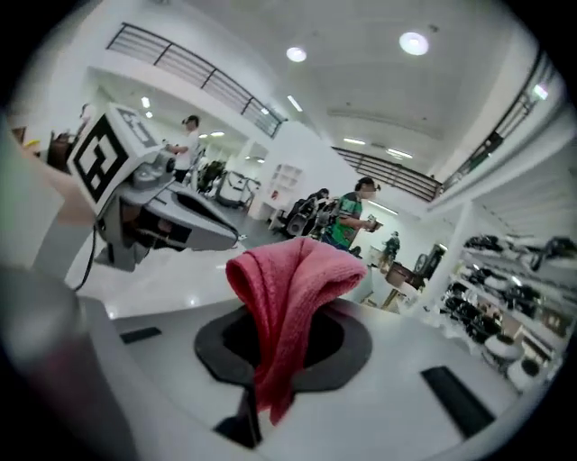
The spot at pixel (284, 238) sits 3.5m from the camera.
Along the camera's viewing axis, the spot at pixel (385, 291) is 1.4m out.
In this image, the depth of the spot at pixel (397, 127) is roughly 3.5m.
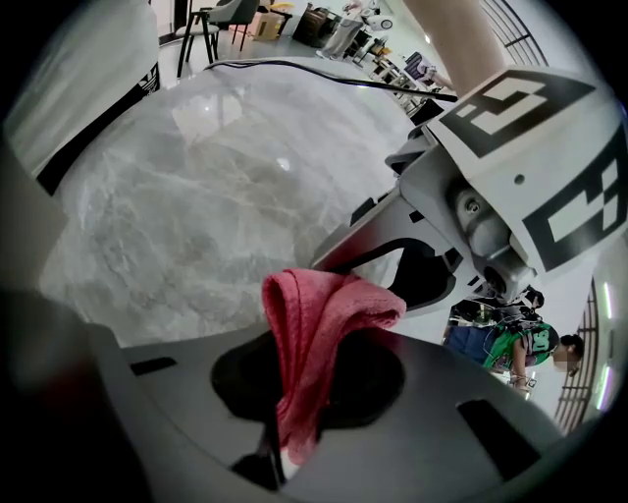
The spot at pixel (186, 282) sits 0.1m from the camera.
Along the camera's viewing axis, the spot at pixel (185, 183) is 0.1m out.
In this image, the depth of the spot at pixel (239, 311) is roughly 0.1m.
